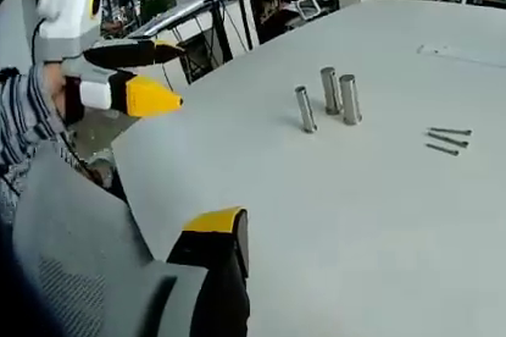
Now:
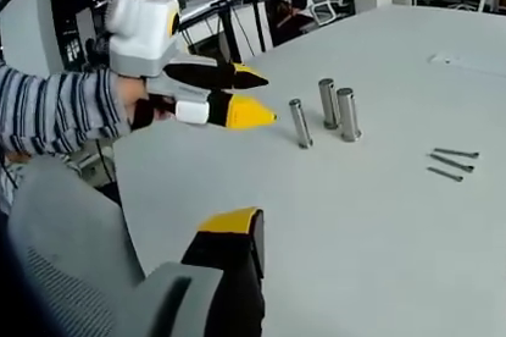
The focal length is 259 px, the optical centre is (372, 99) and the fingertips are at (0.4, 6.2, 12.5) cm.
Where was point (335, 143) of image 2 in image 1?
[338, 127]
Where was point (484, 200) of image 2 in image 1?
[479, 174]
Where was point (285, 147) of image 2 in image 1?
[290, 132]
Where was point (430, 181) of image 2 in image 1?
[428, 158]
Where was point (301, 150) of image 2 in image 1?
[306, 135]
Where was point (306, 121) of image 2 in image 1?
[311, 107]
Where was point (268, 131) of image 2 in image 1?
[272, 117]
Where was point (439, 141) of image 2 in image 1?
[434, 121]
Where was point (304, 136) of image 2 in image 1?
[309, 121]
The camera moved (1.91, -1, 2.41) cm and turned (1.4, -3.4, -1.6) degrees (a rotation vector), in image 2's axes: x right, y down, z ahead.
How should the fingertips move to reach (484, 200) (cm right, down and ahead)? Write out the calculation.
Same point in image 1: (479, 174)
Lens distortion: too large to triangulate
Estimated depth ≈ 21.8 cm
Right of the camera ≈ 10.7 cm
Down from the camera ≈ 9.6 cm
From the fingertips = (right, down, depth) - fingertips = (10.7, 9.6, 21.8) - (0.4, 6.2, 12.5) = (10.3, 3.4, 9.3) cm
Would closing now pinch that exact spot? no
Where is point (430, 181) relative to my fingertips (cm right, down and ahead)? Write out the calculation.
Same point in image 1: (428, 158)
Lens distortion: too large to triangulate
Estimated depth ≈ 24.8 cm
Right of the camera ≈ 5.8 cm
Down from the camera ≈ 8.3 cm
From the fingertips = (right, down, depth) - fingertips = (5.8, 8.3, 24.8) - (0.4, 6.2, 12.5) = (5.4, 2.1, 12.3) cm
Would closing now pinch that exact spot? no
